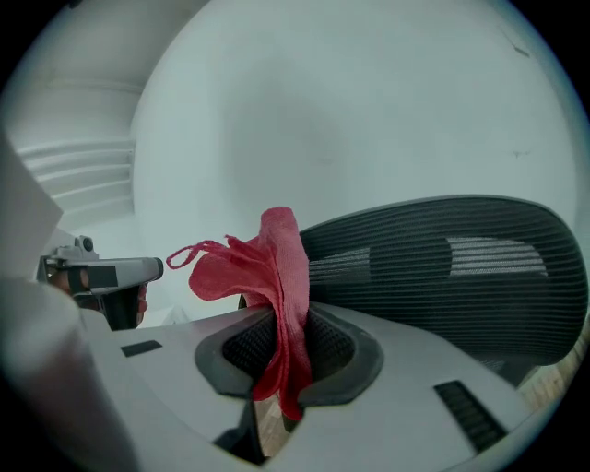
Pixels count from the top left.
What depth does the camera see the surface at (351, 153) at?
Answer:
18.7 centimetres
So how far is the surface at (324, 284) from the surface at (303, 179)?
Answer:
17.3 centimetres
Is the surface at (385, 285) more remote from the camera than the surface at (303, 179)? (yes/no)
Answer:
No
